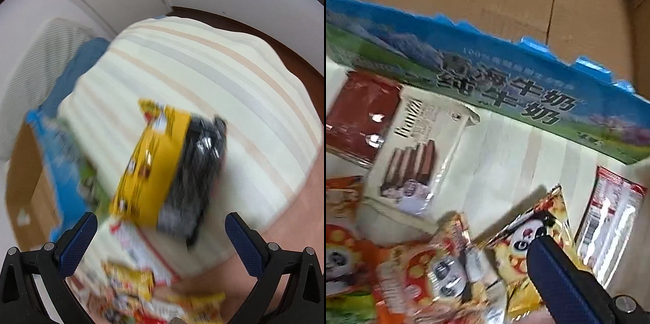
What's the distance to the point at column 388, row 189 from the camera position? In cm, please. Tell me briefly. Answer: The z-distance from the camera to the point at column 388, row 189 is 21.0 centimetres.
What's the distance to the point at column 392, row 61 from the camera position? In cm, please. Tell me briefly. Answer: The z-distance from the camera to the point at column 392, row 61 is 20.1 centimetres.
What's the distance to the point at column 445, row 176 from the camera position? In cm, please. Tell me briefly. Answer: The z-distance from the camera to the point at column 445, row 176 is 22.2 centimetres.
